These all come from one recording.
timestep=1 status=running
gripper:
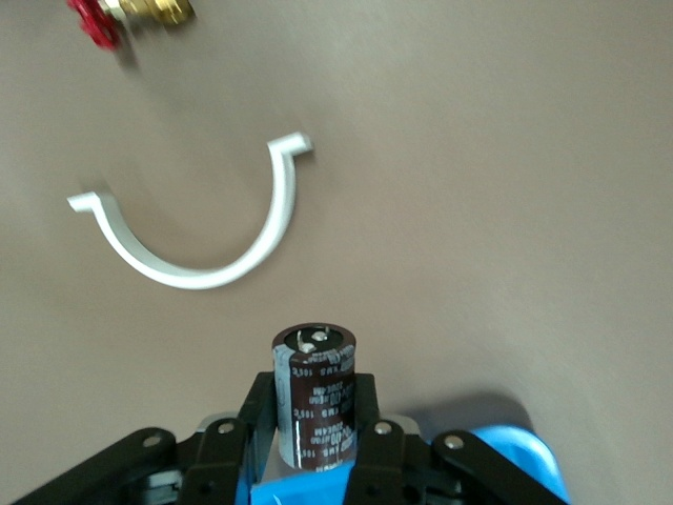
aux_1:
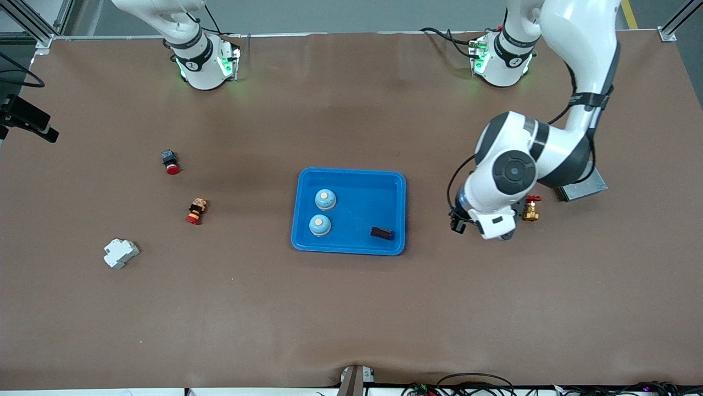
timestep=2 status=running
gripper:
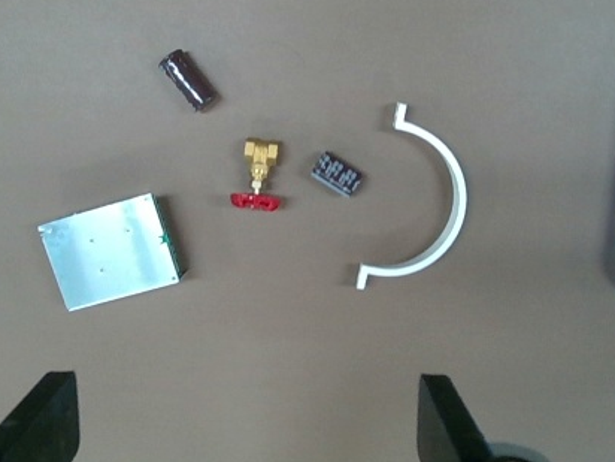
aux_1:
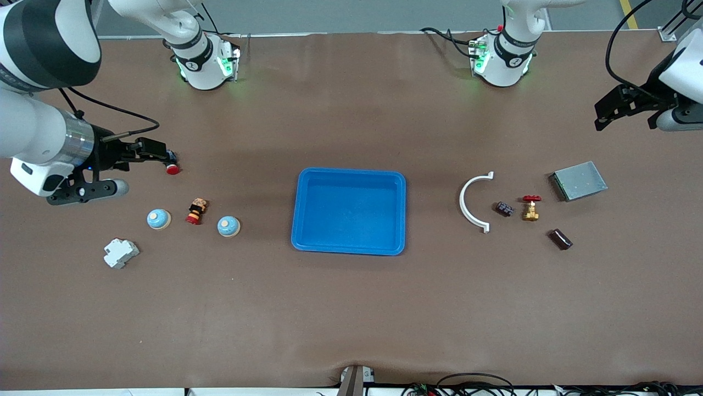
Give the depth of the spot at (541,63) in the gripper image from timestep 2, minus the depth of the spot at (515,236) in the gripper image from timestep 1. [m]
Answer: 0.290 m.
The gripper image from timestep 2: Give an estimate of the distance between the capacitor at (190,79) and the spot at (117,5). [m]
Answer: 0.115 m.
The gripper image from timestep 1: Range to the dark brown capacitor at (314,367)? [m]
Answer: 0.134 m.
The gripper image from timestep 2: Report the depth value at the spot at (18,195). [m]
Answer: 0.629 m.
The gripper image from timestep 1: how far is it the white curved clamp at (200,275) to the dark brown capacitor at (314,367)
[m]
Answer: 0.219 m.
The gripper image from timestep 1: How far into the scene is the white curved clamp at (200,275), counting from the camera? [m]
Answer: 0.326 m.
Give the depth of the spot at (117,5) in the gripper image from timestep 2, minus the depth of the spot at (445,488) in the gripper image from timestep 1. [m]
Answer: 0.477 m.
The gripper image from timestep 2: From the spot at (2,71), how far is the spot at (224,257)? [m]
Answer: 0.315 m.
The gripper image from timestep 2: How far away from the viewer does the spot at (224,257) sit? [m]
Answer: 0.641 m.
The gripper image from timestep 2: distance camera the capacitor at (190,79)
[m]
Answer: 0.575 m.
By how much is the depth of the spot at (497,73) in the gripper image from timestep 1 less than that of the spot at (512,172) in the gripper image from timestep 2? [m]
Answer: 0.334 m.
